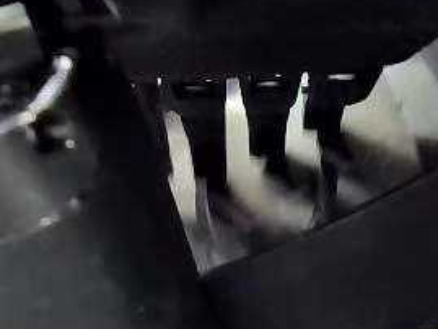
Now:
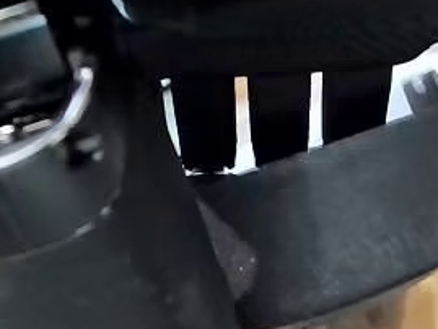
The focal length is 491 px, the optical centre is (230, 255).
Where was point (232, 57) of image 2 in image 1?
on the gripper
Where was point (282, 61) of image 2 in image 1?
on the gripper
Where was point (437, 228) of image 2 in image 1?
moved
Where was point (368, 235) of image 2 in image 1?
moved
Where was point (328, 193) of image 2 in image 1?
moved
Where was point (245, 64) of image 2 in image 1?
on the gripper
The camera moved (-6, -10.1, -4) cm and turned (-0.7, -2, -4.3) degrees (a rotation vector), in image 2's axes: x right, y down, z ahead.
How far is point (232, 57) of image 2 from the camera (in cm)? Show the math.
In image 1: it moves with the camera, so can't triangulate
Depth by eye ≈ 6.8 cm
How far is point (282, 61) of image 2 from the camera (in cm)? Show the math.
In image 1: it moves with the camera, so can't triangulate
Depth by eye ≈ 7.0 cm
